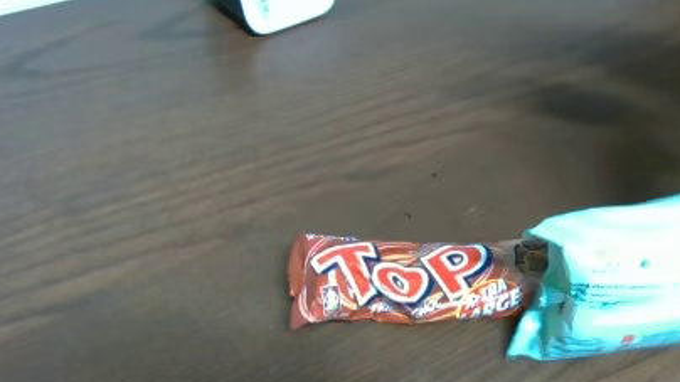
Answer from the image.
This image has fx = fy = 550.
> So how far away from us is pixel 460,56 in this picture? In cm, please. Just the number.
43.5
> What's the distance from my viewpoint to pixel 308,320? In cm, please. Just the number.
25.4
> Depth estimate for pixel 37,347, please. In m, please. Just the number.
0.257
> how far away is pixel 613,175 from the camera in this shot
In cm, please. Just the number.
33.2
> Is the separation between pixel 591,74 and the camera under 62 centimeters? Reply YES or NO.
YES
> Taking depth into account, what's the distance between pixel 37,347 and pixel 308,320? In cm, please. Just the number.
12.6
